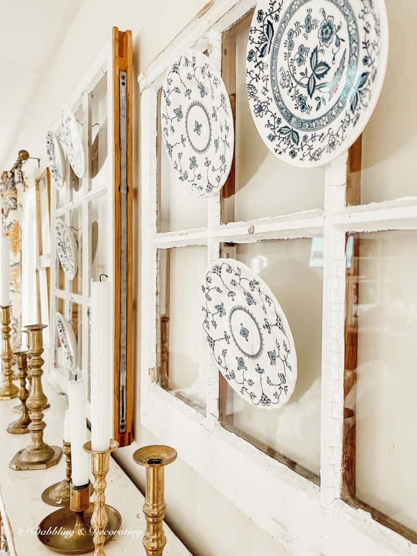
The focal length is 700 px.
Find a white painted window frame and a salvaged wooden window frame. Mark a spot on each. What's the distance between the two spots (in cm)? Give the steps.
White painted window frame: pixel (82, 202), depth ≈ 145.8 cm
Salvaged wooden window frame: pixel (113, 191), depth ≈ 122.3 cm
Gap across the image ≈ 9.6 cm
Depth gap = 145.8 - 122.3 = 23.5 cm
Total distance = √(gap across the image² + depth gap²) = √(9.6² + 23.5²) = 25.4 cm
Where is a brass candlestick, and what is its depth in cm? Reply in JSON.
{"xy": [36, 411], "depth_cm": 130.6}
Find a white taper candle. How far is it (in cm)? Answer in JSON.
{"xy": [101, 366], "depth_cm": 95.8}
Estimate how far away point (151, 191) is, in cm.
112.7
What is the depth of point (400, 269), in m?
0.736
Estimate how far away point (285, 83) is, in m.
0.804
